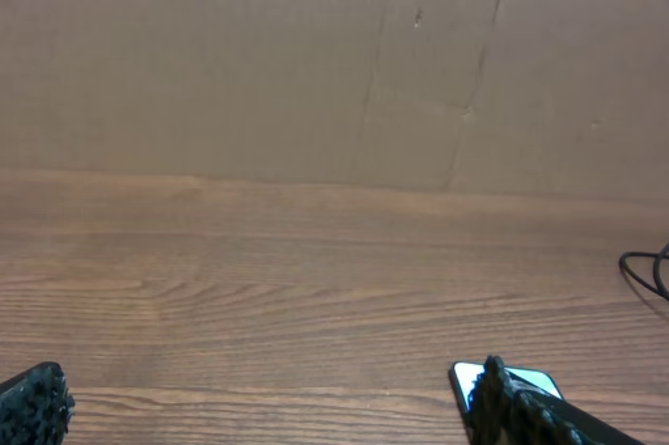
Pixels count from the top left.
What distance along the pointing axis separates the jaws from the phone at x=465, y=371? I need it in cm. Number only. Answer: 17.1
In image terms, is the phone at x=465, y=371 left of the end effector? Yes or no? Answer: no
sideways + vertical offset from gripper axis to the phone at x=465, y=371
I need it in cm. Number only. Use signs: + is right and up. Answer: 14.1, -15.8
